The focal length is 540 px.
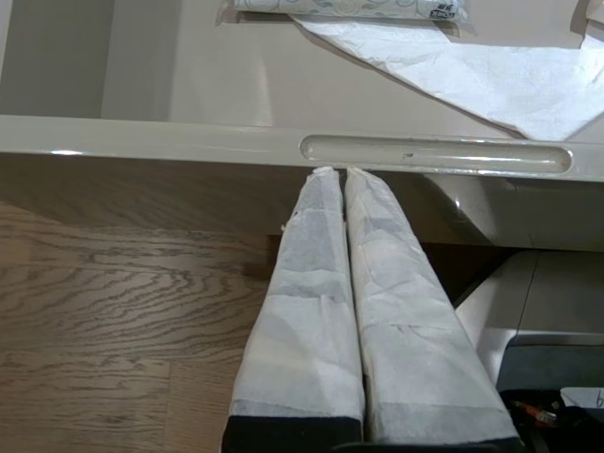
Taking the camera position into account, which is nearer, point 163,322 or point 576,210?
point 576,210

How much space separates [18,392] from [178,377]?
0.779 feet

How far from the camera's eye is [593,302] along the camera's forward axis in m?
0.587

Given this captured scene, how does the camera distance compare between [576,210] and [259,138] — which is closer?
[259,138]

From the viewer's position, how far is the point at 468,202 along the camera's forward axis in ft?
0.983

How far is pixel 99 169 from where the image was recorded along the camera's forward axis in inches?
11.13

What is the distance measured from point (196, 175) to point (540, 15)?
0.373 meters

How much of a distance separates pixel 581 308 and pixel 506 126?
0.795ft

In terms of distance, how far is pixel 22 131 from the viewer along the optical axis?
264mm

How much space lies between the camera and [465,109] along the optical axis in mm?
472

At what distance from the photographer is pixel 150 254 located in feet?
2.775

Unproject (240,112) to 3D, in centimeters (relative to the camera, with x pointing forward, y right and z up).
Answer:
(47.5, -5.3, 9.8)

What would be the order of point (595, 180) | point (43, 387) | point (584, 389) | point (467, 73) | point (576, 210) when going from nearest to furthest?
1. point (595, 180)
2. point (576, 210)
3. point (467, 73)
4. point (584, 389)
5. point (43, 387)

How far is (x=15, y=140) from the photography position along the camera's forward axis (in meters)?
0.264

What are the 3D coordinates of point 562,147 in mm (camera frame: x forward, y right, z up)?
(256, 121, 36)

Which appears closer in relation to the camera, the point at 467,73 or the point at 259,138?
the point at 259,138

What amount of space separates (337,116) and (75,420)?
0.616m

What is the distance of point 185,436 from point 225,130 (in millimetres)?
652

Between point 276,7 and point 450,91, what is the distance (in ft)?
0.547

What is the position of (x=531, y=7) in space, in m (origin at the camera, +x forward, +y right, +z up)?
(0.490, 0.206, 0.196)

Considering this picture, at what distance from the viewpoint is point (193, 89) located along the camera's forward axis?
1.571 feet

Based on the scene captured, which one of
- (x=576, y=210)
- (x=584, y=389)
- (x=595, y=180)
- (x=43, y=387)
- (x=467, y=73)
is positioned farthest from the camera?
(x=43, y=387)

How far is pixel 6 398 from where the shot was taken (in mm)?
807
